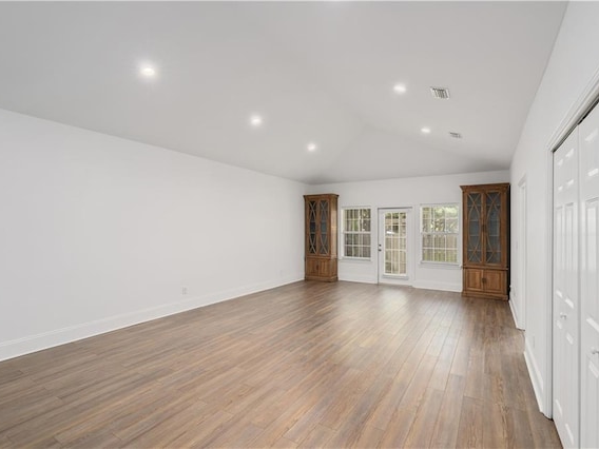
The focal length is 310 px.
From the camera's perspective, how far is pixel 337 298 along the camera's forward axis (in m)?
6.44

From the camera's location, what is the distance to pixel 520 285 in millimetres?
4338

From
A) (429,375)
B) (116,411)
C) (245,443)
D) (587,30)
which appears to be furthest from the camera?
(429,375)

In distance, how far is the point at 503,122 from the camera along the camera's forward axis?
376cm

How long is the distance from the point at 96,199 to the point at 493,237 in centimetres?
705

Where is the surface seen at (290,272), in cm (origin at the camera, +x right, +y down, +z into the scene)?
(-23, 128, 834)

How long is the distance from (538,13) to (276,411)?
129 inches

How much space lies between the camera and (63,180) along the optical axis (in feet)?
13.3

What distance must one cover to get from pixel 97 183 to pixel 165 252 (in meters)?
1.44

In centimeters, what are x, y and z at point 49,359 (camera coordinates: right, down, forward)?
(-278, 151, 355)

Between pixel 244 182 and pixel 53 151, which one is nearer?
pixel 53 151

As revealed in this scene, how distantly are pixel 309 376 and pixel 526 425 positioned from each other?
178cm

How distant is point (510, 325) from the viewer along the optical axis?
180 inches

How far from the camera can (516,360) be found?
335 cm

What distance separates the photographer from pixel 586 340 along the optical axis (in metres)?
1.57

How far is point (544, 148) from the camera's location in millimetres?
2448

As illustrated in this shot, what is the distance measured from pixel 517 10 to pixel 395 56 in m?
1.03

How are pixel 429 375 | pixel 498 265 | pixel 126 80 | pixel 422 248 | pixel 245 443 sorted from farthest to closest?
pixel 422 248 → pixel 498 265 → pixel 126 80 → pixel 429 375 → pixel 245 443

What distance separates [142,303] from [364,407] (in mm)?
3791

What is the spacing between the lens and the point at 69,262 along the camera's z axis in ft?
13.4

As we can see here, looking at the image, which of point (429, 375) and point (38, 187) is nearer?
point (429, 375)

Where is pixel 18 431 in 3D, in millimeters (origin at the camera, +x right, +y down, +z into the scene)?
(-2048, 1513, 2338)

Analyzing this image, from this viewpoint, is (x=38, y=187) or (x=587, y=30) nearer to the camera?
(x=587, y=30)
